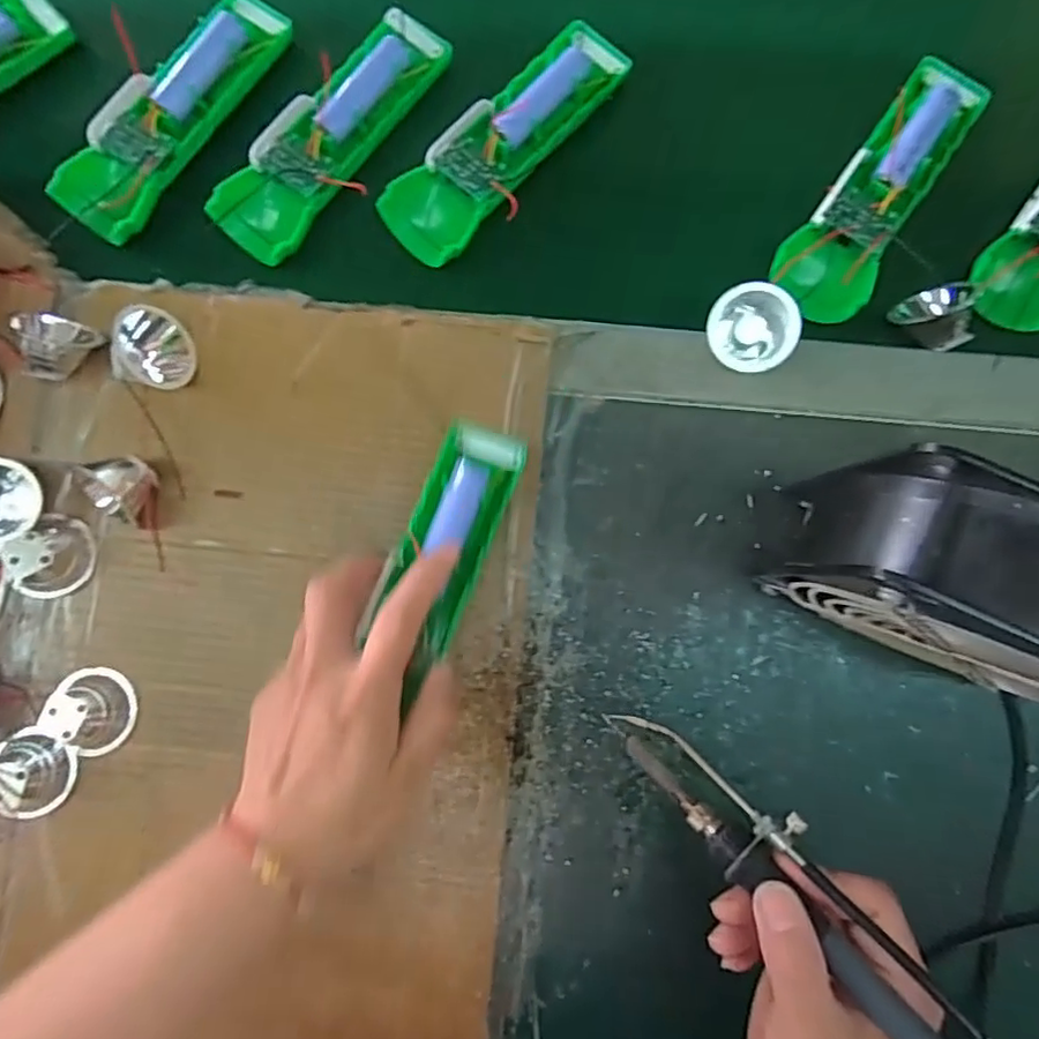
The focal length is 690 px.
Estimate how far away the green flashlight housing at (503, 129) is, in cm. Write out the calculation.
Edge pixels: (400, 245), (612, 44)
Real size ≈ 16.1 cm
Apparent size = √((612 − 400)² + (245 − 44)²) = 292 px
Depth = focal length × real size ÷ apparent size = 690 × 16.1 ÷ 292 = 38.0 cm
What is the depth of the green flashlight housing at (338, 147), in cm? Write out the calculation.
Edge pixels: (424, 25), (231, 241)
Real size ≈ 16.0 cm
Apparent size = √((424 − 231)² + (241 − 25)²) = 290 px
Depth = focal length × real size ÷ apparent size = 690 × 16.0 ÷ 290 = 38.1 cm
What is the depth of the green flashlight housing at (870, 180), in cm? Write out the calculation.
Edge pixels: (981, 84), (803, 318)
Real size ≈ 15.6 cm
Apparent size = √((981 − 803)² + (318 − 84)²) = 294 px
Depth = focal length × real size ÷ apparent size = 690 × 15.6 ÷ 294 = 36.6 cm
